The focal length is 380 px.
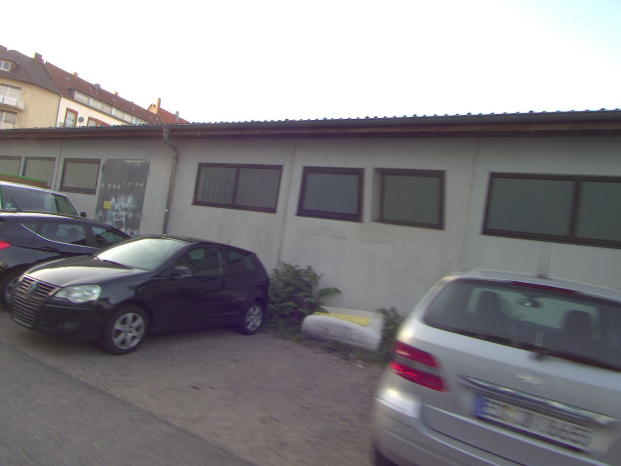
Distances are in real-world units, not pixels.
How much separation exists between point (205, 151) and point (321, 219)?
3663 mm

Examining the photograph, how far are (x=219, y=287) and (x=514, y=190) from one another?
4.98 m

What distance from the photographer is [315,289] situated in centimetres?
770

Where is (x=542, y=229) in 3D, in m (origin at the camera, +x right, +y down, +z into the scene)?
(3.62, -0.04, 6.09)

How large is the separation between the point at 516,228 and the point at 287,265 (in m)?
4.28

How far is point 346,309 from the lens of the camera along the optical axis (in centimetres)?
728

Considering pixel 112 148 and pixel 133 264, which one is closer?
pixel 133 264

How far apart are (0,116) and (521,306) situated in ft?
185

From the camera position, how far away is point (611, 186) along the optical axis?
5753 millimetres

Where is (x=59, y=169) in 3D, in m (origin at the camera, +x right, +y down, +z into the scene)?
(-8.10, -1.95, 12.22)

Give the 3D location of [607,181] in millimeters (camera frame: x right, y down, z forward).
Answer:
(4418, -727, 5815)

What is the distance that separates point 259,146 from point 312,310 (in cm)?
377

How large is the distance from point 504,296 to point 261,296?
4.86 metres

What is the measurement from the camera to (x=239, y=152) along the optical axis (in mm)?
8947

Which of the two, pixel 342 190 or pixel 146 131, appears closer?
pixel 342 190

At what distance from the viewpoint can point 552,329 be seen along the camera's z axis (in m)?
2.14

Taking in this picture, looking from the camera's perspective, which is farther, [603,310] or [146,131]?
[146,131]

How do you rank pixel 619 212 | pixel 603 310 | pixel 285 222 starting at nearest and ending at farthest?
pixel 603 310 → pixel 619 212 → pixel 285 222

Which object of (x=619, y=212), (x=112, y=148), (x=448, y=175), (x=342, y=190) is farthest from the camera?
(x=112, y=148)

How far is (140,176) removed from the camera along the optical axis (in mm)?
10426

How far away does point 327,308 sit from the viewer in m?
7.45

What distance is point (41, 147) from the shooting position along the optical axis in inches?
505

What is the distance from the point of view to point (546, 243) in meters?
6.04
